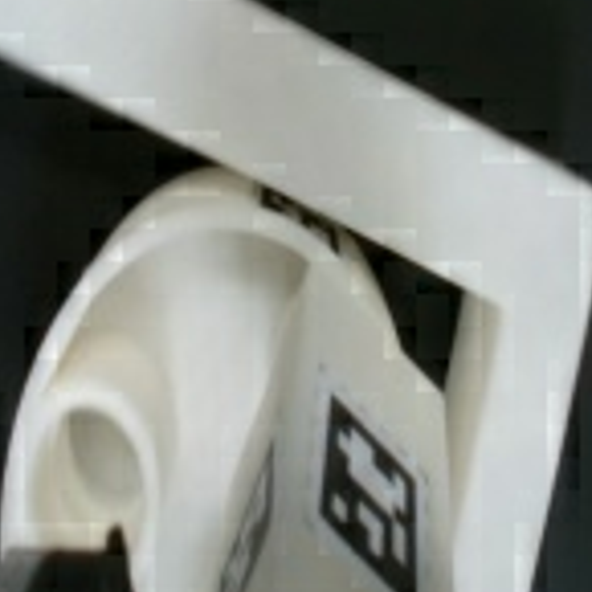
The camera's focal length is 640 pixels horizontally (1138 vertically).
Work out which of the spot at pixel (185, 504) and the spot at pixel (312, 214) is closer to the camera.
spot at pixel (312, 214)

Estimate the camera's range to the spot at pixel (34, 316). Answer in centimeters. Number only.
17.6

Check whether the distance from the camera to the spot at pixel (516, 402) exceeds 20 centimeters.
no

Distance of the spot at pixel (516, 402) relative to the spot at pixel (312, 214) (centimeters)? Number only.
5.5

the depth at the spot at pixel (581, 251) (centimeters)? Number only.
14.6

Give me the range from the camera to the spot at pixel (291, 71). Answer in centimeters. Number only.
14.0

how far the spot at pixel (165, 238) from the spot at pixel (581, 251)
Answer in centimeters. Number only.
9.6

What's the range from the camera to the spot at pixel (165, 238) (centimeters)? Number only.
14.7

